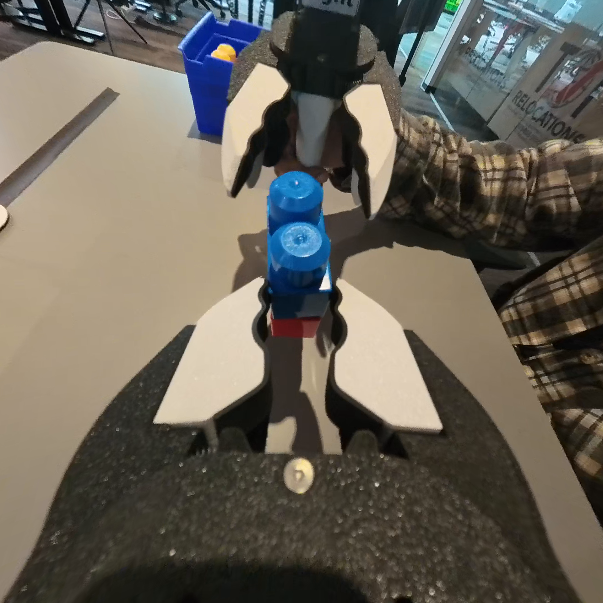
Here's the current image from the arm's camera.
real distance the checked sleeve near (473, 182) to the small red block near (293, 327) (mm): 328
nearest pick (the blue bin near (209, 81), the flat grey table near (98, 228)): flat grey table
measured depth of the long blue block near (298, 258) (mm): 105
